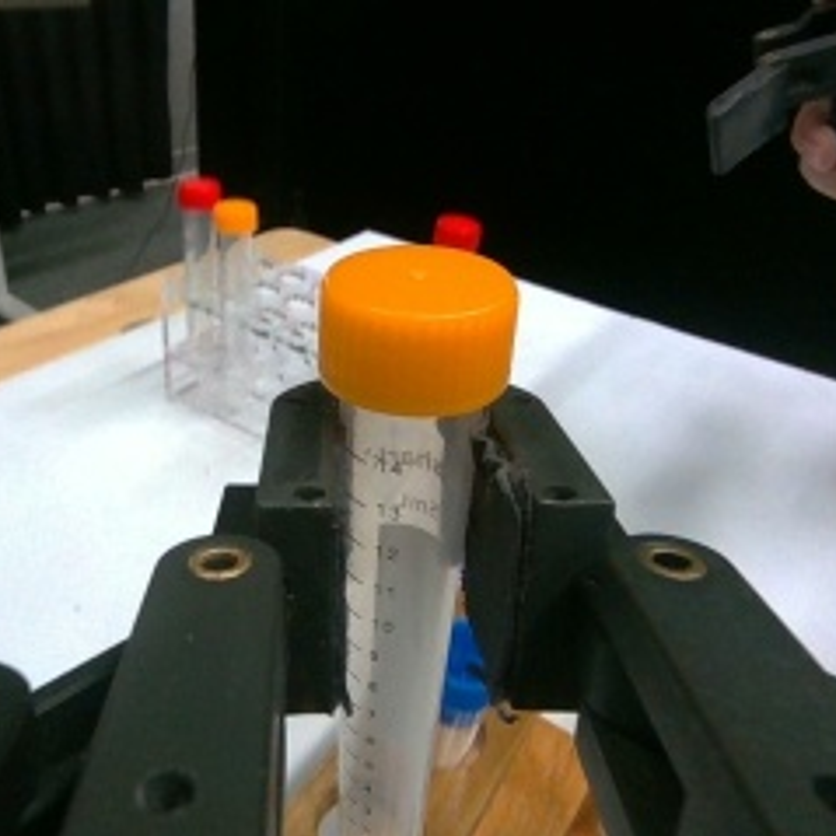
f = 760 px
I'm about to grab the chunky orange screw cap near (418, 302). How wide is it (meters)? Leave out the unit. 0.020
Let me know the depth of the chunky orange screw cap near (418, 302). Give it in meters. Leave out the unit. 0.075
